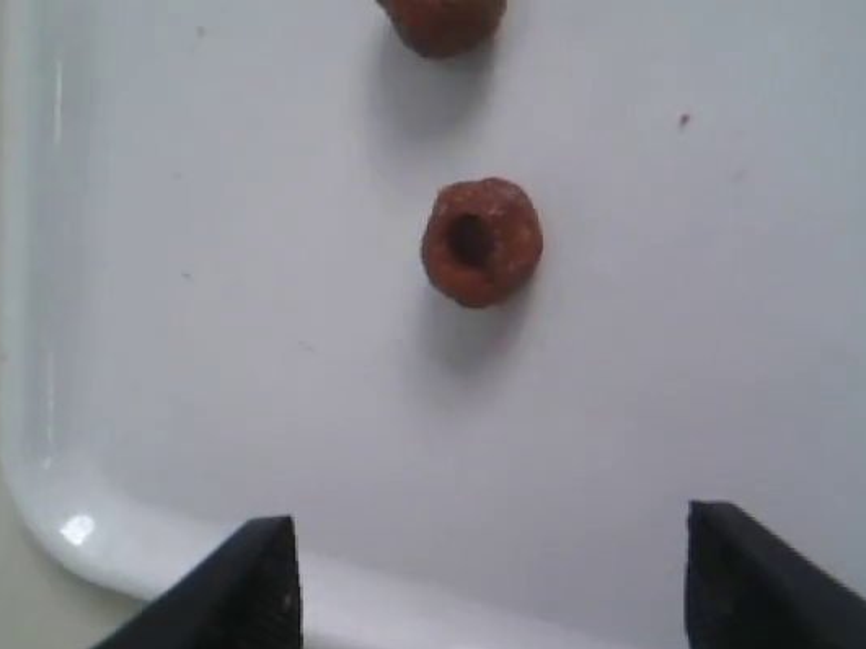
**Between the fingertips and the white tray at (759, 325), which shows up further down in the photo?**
the fingertips

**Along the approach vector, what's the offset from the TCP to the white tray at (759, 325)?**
about 51 mm

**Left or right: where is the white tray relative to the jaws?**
right

